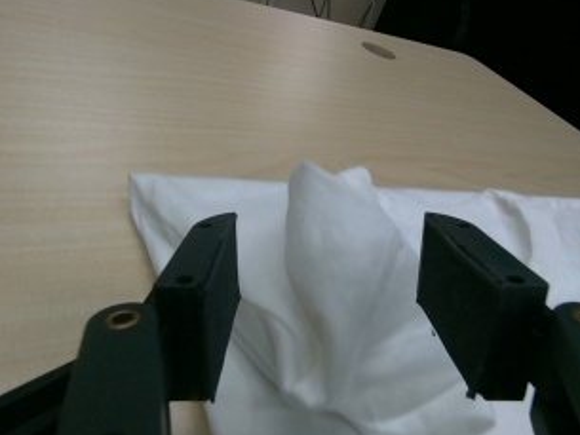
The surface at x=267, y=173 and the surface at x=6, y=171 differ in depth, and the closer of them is the surface at x=6, y=171.
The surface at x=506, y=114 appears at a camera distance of 50.6 cm.
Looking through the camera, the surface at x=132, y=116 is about 24.5 cm away.
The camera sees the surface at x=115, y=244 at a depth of 17.3 cm.
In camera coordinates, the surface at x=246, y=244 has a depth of 18.7 cm.
